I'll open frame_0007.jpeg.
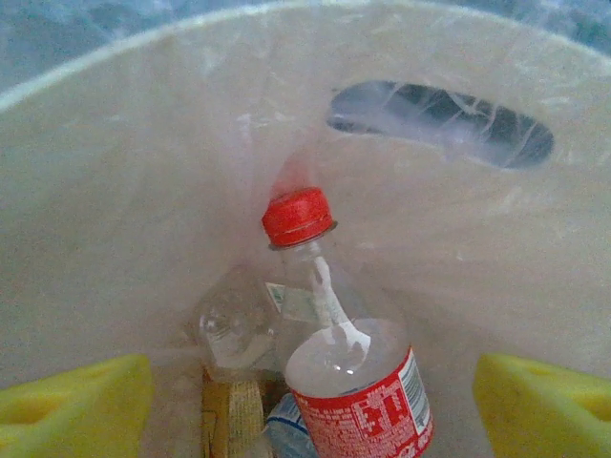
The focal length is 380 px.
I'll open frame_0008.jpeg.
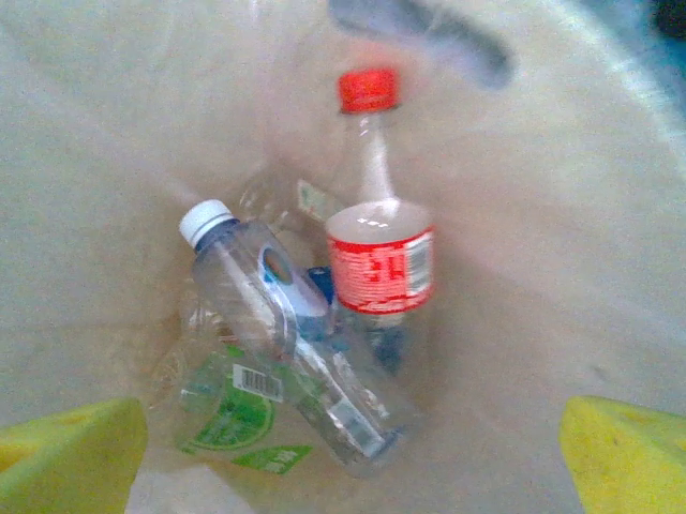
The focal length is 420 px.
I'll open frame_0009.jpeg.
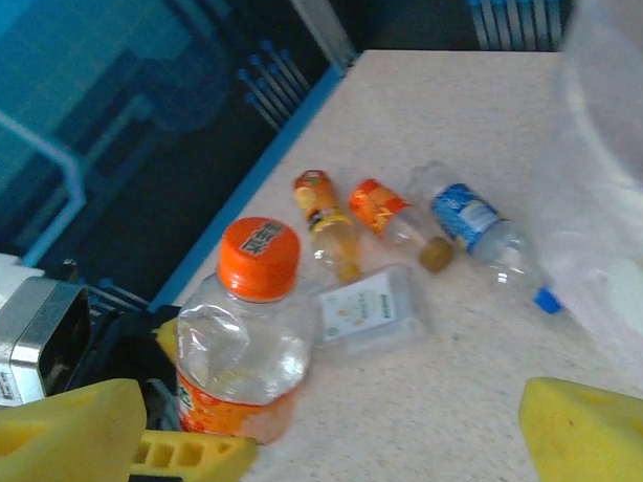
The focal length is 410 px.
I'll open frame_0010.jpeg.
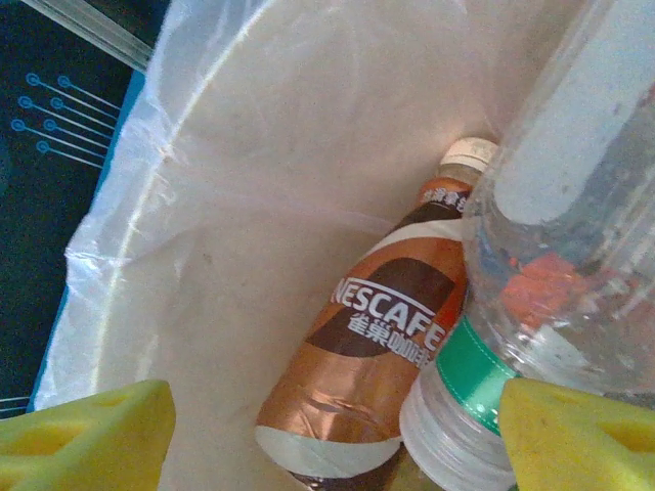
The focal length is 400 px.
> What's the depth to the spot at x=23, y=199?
I'd say 24.9 inches.
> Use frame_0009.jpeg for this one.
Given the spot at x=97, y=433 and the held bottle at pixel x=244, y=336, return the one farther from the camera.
The farther one is the held bottle at pixel x=244, y=336.
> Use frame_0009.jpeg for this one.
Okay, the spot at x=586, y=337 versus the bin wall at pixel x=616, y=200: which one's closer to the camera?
The bin wall at pixel x=616, y=200 is nearer the lens.
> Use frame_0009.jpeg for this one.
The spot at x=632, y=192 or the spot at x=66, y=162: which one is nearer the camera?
The spot at x=632, y=192, I think.
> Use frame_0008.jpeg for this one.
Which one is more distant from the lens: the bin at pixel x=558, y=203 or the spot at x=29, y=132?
The bin at pixel x=558, y=203 is further away.
